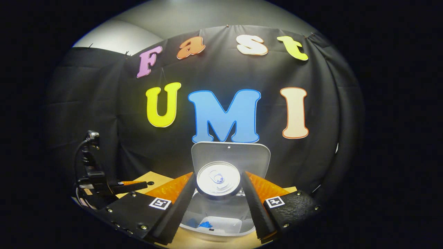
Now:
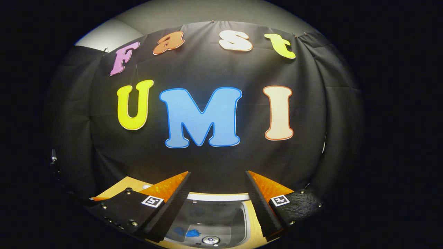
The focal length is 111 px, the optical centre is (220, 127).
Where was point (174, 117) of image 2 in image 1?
[201, 115]
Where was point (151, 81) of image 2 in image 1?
[179, 84]
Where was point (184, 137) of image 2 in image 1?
[209, 134]
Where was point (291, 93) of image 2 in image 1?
[305, 94]
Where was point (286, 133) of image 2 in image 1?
[302, 132]
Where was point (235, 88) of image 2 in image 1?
[254, 90]
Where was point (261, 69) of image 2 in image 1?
[277, 72]
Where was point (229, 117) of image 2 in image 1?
[250, 116]
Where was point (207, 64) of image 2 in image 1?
[228, 68]
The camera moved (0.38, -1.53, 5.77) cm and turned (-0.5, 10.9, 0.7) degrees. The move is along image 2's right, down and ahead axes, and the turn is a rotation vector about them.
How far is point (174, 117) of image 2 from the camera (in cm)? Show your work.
Same point in image 1: (201, 115)
Lens distortion: small
With the camera's turn undone = (201, 115) rotated by (0.5, -10.9, -0.7) degrees = (178, 114)
Disparity in x = 178 - 174 = 4 px, too small to triangulate
Depth ≈ 43.1 cm
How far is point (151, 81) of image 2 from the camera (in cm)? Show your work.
Same point in image 1: (179, 84)
Lens distortion: too large to triangulate
Depth ≈ 42.1 cm
